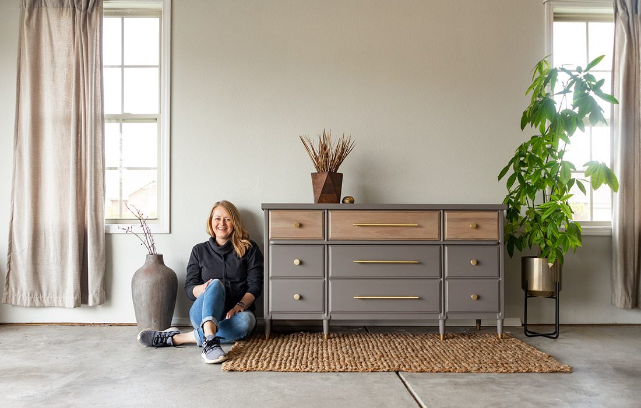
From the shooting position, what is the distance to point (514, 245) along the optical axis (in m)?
3.54

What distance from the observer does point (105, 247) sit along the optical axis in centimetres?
359

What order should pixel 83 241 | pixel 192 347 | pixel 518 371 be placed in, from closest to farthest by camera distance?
1. pixel 518 371
2. pixel 192 347
3. pixel 83 241

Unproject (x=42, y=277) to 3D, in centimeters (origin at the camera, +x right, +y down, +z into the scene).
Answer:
(-198, 52, 354)

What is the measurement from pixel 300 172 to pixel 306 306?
102 centimetres

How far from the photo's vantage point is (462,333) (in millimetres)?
3336

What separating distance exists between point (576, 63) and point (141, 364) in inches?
145

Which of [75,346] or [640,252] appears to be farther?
[640,252]

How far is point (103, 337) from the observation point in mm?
3238

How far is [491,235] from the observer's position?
3186mm

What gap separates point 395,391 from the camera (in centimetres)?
219

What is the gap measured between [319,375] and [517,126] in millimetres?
2402

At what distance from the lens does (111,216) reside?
3717 millimetres

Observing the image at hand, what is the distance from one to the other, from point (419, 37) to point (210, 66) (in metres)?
1.56

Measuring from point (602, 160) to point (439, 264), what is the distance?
1.71 meters

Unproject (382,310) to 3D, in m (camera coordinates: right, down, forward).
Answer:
(0.39, 0.67, 3.12)

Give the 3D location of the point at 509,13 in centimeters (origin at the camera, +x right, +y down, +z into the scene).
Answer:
(141, -142, 371)

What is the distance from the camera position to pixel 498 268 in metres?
3.18

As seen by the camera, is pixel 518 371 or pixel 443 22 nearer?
pixel 518 371

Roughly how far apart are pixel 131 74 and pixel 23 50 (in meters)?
0.75

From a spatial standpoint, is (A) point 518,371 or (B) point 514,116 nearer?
(A) point 518,371

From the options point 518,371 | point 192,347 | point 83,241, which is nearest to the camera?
point 518,371

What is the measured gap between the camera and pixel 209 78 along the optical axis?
12.0 feet
